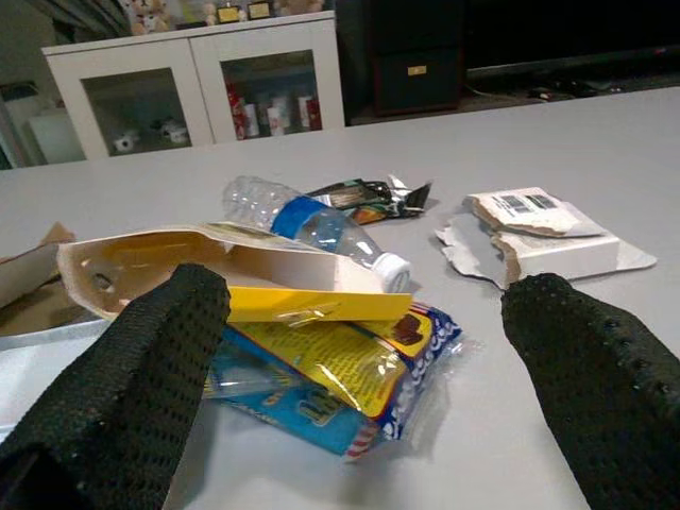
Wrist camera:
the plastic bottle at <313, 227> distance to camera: 10.6 inches.
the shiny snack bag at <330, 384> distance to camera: 6.3 inches.
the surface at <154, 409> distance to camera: 2.6 inches.
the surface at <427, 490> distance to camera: 6.2 inches.
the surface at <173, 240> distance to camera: 7.5 inches.
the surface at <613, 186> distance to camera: 14.7 inches.
